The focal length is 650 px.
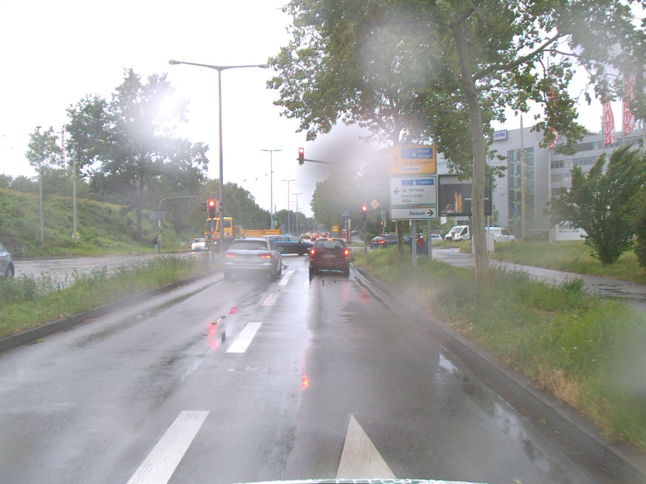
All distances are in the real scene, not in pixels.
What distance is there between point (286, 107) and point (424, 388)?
12766 millimetres

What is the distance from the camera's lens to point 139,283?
1622cm

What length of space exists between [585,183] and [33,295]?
1994cm

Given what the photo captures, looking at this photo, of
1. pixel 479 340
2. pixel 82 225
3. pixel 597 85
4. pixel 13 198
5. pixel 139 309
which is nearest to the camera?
pixel 479 340

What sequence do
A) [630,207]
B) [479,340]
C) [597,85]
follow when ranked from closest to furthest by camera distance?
[479,340] < [597,85] < [630,207]

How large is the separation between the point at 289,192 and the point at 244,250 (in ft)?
17.4

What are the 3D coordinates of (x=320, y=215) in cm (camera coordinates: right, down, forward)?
(-9, -105, 2696)

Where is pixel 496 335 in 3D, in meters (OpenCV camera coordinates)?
(2.25, 1.16, 8.42)

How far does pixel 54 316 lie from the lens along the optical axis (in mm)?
10653

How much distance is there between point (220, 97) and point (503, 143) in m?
16.1

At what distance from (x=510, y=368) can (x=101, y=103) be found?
79644mm

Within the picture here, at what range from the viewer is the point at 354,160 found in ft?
88.2

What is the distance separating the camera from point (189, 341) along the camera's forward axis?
9463 mm

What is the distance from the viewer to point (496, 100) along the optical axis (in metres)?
25.9

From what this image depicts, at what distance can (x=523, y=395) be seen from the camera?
246 inches

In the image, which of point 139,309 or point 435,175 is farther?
point 435,175

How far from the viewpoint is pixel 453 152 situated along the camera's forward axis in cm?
3075

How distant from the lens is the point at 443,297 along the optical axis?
13.0m

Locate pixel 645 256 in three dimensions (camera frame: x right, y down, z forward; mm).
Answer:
(10822, 473, 21652)

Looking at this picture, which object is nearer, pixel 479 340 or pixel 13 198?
pixel 479 340

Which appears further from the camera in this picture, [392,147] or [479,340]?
[392,147]

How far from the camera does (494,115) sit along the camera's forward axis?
27813mm

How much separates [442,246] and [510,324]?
1698 cm
